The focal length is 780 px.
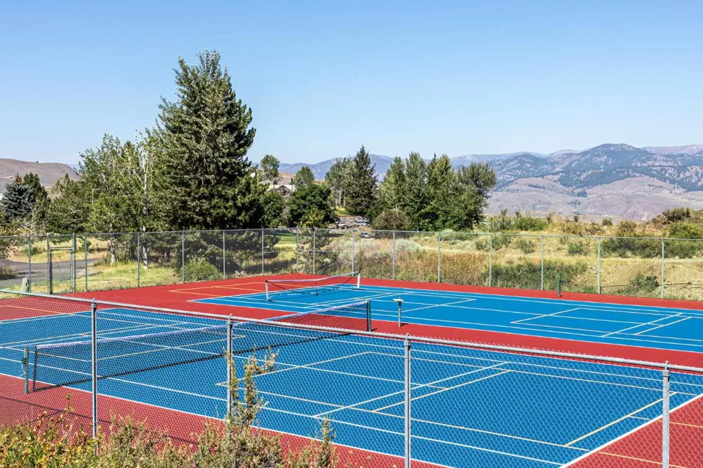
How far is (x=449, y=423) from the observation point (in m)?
13.2

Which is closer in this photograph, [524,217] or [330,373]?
[330,373]

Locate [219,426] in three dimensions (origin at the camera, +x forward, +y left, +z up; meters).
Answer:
(12.45, 2.09, -3.05)

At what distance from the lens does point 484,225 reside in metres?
78.9

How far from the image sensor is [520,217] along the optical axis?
64124 millimetres

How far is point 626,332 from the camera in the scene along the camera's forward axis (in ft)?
79.5

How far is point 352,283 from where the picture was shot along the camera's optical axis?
127ft

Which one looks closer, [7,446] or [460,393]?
[7,446]

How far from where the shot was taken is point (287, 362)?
60.4ft

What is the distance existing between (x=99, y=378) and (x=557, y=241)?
39.3 metres

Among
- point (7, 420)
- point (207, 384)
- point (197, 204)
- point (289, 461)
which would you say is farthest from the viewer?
point (197, 204)

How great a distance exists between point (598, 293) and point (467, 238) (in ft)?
70.4

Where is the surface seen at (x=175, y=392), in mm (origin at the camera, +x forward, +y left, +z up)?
(15239, 3406, -3064)

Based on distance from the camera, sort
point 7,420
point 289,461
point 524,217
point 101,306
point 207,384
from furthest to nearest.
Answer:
point 524,217
point 101,306
point 207,384
point 7,420
point 289,461

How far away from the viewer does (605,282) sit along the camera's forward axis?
123ft

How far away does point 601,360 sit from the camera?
7.71 m

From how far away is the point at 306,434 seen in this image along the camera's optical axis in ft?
40.6

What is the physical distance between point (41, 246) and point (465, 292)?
37790 mm

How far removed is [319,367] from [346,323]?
6259 mm

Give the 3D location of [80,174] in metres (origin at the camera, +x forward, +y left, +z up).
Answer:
(72.00, 24.88, 5.44)

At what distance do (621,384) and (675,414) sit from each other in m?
1.16

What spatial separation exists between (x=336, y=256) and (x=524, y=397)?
26.9m

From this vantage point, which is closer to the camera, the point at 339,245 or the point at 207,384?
the point at 207,384
